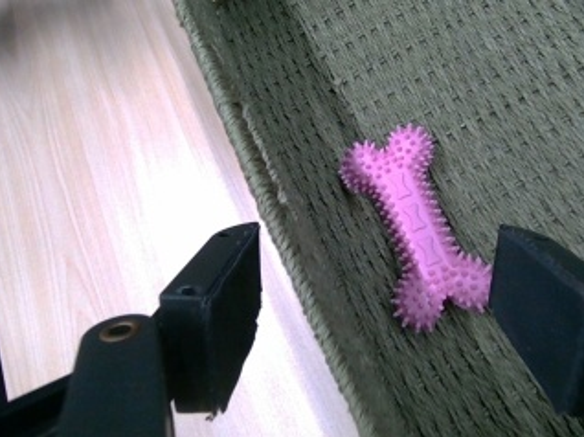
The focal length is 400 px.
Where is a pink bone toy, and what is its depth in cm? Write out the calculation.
Position in the image: (415, 226)
Opposite edges: (385, 143), (446, 300)
Apparent span = sqrt((446 - 385)**2 + (300 - 143)**2) = 168 px
Actual span ~ 9.7 cm
Depth = focal length * actual span / apparent span = 400 * 9.7 / 168 = 23.1 cm
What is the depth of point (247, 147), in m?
0.15
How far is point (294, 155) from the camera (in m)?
0.28
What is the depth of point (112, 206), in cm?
30.2
